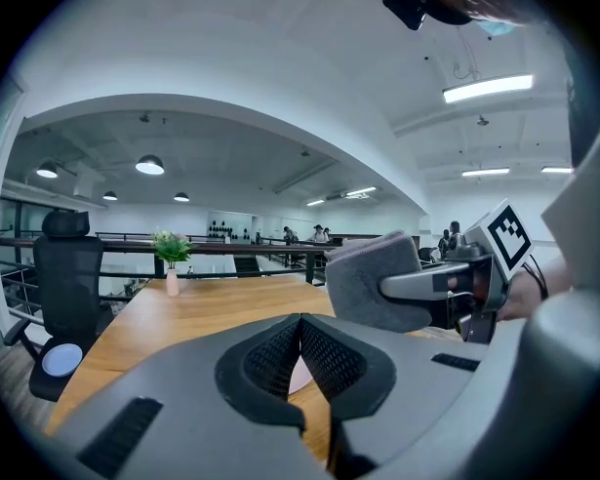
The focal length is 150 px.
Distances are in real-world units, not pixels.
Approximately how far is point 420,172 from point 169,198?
810.2 cm

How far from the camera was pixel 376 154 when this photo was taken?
2.14m

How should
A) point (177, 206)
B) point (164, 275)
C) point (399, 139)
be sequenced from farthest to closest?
point (177, 206), point (399, 139), point (164, 275)

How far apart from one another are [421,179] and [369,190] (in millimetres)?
1759

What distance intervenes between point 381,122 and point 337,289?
11.176 feet

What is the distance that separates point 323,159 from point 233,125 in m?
2.41

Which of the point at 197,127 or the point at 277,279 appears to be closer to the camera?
the point at 277,279

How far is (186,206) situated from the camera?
4341 millimetres

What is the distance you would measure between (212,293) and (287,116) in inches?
65.00

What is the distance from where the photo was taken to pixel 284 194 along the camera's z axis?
18.366 ft

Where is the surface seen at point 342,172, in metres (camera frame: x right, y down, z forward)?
(1.335, -2.107, 4.237)

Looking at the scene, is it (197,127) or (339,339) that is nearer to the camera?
(339,339)

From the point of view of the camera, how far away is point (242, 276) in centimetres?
112.4

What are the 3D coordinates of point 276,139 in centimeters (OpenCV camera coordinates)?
(-53.4, -234.2, 298.6)

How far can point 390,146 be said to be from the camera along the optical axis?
247.0 cm

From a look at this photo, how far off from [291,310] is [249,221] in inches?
205.48

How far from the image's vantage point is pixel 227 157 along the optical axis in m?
3.59

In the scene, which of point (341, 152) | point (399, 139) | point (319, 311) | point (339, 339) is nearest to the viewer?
point (339, 339)

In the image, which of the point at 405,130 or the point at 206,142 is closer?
the point at 405,130

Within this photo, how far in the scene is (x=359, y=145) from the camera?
73.99 inches

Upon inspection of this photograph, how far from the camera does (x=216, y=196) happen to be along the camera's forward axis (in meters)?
4.67

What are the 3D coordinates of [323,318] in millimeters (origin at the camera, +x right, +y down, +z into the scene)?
(17, 57, 99)

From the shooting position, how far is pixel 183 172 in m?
3.83
